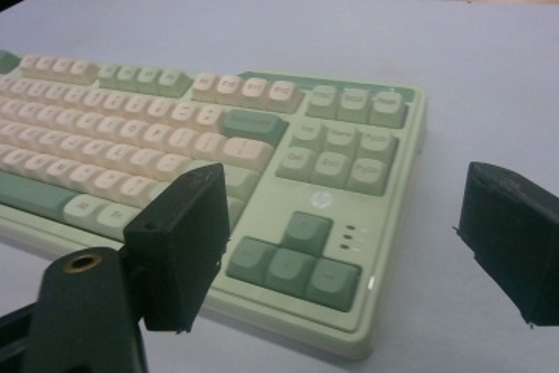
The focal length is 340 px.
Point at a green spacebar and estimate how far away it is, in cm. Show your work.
Location: (27, 195)
Opposite edges: (27, 212), (36, 181)
Size in the image = √((36 - 27)² + (212 - 181)²) = 32 px
Physical size ≈ 1.9 cm
Depth = focal length × physical size / size in the image = 340 × 1.9 / 32 = 20.2 cm
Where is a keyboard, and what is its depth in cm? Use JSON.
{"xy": [104, 128], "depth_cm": 21.2}
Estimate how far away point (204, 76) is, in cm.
22.2
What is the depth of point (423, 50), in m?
0.283
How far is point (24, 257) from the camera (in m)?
0.193
